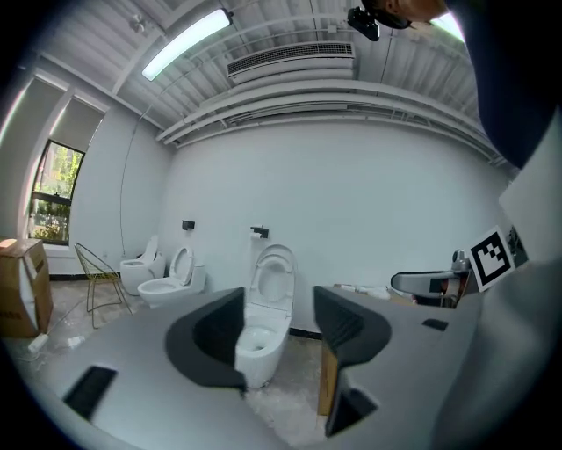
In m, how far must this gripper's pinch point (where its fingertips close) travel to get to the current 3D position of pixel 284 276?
1.026

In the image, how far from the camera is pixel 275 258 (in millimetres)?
1096

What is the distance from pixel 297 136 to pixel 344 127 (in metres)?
0.581

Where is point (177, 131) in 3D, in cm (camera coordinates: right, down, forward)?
(-167.5, -152.9, 164.9)

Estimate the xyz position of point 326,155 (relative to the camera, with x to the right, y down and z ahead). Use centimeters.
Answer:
(52.5, -73.3, 130.8)

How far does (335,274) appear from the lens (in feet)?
3.793

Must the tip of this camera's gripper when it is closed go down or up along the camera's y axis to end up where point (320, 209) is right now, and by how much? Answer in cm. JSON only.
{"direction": "up", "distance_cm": 18.0}

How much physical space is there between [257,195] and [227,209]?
417 mm

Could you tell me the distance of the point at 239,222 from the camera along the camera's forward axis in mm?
1489

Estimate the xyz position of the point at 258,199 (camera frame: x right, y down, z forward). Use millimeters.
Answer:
(-214, -251, 1456)

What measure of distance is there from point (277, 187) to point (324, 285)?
110.6 centimetres

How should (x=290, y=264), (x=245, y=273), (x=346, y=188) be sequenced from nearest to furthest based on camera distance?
(x=290, y=264), (x=346, y=188), (x=245, y=273)

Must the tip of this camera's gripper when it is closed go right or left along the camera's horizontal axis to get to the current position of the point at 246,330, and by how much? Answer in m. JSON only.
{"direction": "left", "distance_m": 0.245}

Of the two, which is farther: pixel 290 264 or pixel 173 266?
pixel 173 266

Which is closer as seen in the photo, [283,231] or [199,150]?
[283,231]

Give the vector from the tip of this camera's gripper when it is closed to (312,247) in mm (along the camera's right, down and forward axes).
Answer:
(322, 187, 1136)

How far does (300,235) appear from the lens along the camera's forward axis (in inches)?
50.75

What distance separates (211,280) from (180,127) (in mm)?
2301

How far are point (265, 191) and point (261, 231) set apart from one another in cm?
45.7

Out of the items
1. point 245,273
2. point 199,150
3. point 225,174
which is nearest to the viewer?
point 245,273

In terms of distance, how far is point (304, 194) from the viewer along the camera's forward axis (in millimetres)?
1327

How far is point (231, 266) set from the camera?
1455mm

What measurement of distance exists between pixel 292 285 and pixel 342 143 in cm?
152.0

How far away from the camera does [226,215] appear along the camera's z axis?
61.12 inches

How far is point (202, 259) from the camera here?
158.7cm

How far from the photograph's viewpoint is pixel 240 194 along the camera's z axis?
1530 mm
